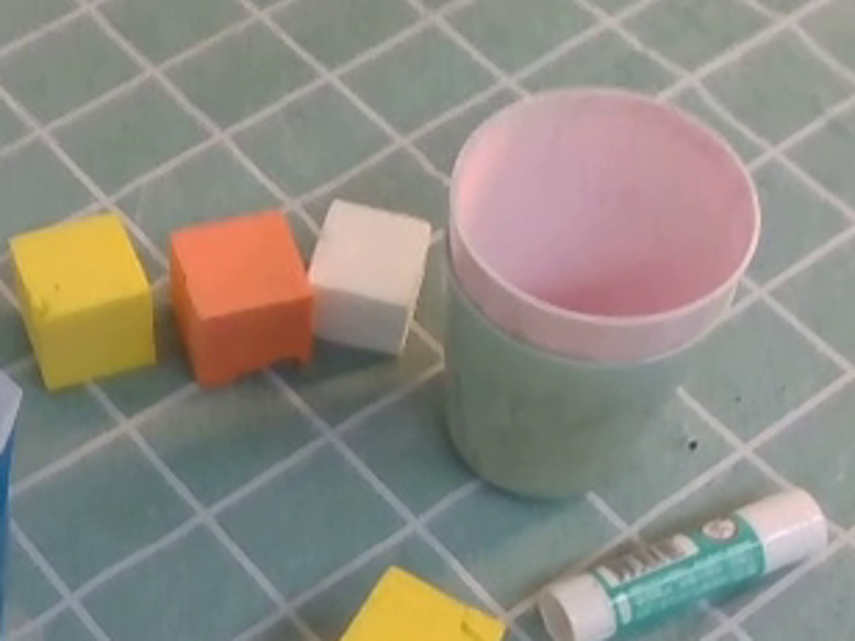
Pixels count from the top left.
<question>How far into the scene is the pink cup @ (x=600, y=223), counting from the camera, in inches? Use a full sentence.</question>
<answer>The pink cup @ (x=600, y=223) sits 18.4 inches from the camera.</answer>
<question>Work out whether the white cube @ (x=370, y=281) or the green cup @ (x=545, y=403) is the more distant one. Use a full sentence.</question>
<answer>Comparing the green cup @ (x=545, y=403) and the white cube @ (x=370, y=281), the more distant object is the white cube.</answer>
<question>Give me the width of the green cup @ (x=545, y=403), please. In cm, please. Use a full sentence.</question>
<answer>The width across the green cup @ (x=545, y=403) works out to 7.2 centimeters.</answer>
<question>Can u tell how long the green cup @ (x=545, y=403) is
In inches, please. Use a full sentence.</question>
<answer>Measured end to end, the green cup @ (x=545, y=403) is approximately 4.1 inches.</answer>
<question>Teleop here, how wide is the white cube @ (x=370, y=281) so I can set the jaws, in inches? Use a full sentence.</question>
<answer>The span of the white cube @ (x=370, y=281) from edge to edge is 1.4 inches.</answer>
